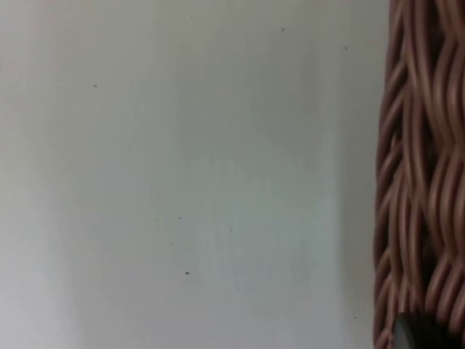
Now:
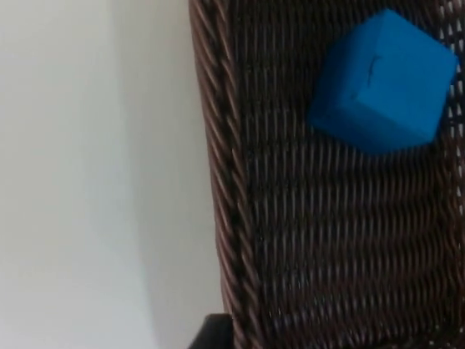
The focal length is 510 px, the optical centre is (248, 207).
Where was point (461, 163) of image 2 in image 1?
out of view
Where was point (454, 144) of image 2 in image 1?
out of view
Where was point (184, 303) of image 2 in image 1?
out of view
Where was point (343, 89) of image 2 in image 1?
out of view
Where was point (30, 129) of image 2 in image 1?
out of view
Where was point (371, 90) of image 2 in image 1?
out of view
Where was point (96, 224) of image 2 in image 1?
out of view
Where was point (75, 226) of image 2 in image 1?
out of view
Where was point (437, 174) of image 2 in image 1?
out of view
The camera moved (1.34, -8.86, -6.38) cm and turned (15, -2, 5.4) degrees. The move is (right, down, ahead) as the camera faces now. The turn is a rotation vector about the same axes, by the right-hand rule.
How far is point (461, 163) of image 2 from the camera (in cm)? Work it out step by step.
Same point in image 1: out of view, so can't triangulate
Estimated depth ≈ 31.6 cm
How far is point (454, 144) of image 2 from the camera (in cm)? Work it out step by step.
Same point in image 1: out of view, so can't triangulate
Estimated depth ≈ 31.9 cm
